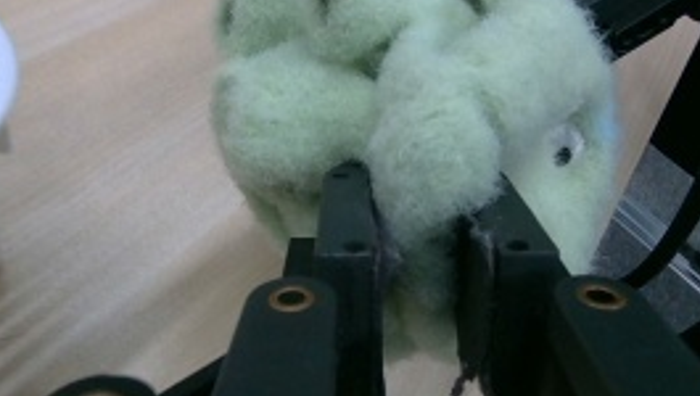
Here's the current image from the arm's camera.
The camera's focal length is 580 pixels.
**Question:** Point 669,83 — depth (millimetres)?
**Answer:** Roughly 324 mm from the viewpoint.

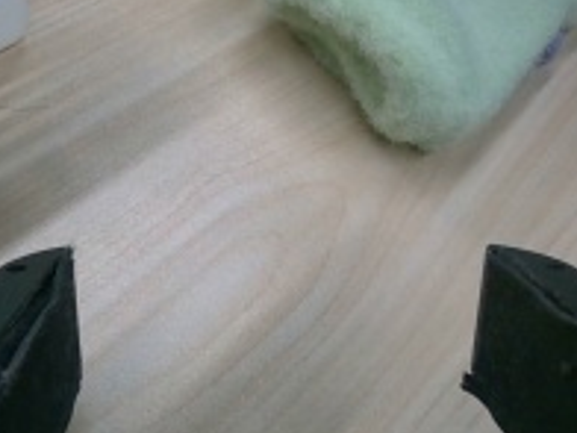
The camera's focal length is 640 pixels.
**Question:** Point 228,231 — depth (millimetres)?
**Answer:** Roughly 139 mm from the viewpoint.

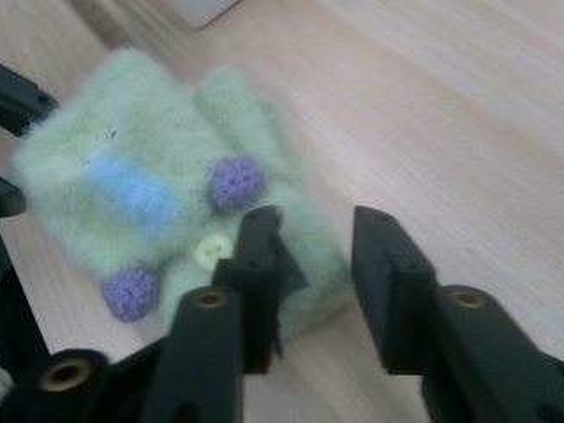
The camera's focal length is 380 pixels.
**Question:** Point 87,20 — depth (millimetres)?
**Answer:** Roughly 229 mm from the viewpoint.

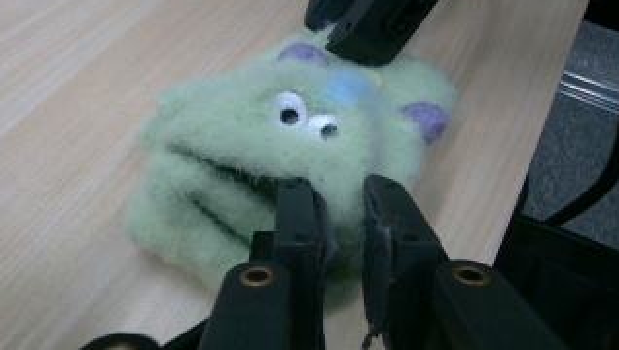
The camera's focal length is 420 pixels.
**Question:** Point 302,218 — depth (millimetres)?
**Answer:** Roughly 78 mm from the viewpoint.

